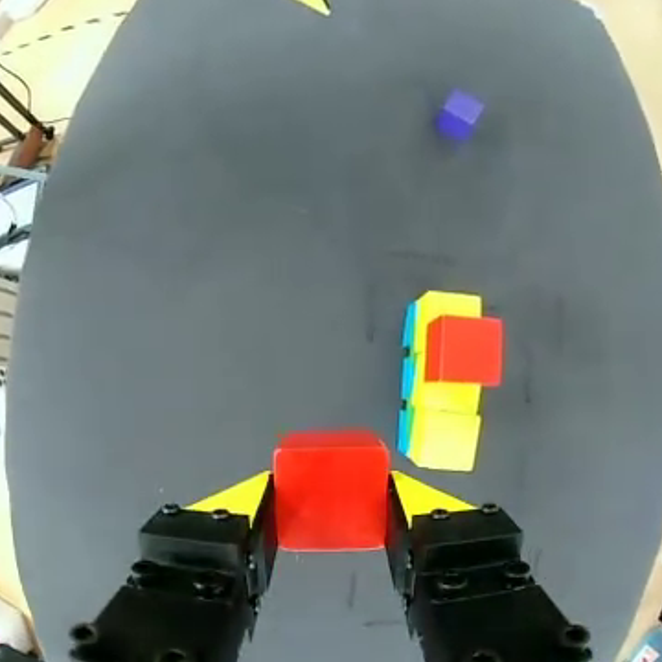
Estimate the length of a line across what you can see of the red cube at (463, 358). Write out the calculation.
Actual size: about 2.9 cm
Edges: (462, 382), (466, 317)
Size in the image = sqrt((466 - 462)^2 + (382 - 317)^2) = 65 px
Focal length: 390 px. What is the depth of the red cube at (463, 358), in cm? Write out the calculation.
Depth = focal length * actual size / size in the image = 390 * 2.9 / 65 = 17.4 cm
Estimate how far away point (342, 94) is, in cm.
30.7
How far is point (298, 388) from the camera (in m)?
0.28
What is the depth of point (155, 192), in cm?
29.0
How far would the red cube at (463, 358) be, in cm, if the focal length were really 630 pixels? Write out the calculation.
Depth = focal length * actual size / size in the image = 630 * 2.9 / 65 = 28.1 cm
